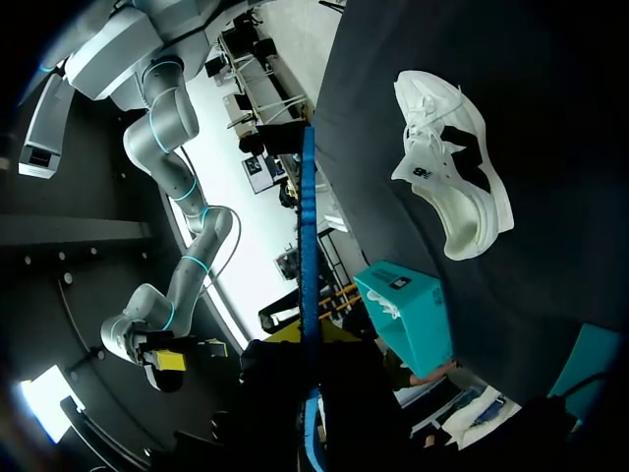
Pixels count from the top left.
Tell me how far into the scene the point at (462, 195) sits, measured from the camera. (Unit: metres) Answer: 0.21 m
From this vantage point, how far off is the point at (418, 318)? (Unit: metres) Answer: 0.45 m
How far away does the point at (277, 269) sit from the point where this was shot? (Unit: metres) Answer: 3.28 m
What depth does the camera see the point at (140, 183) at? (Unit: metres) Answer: 2.55 m
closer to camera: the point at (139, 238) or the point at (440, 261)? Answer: the point at (440, 261)
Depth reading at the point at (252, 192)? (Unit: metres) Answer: 3.17 m
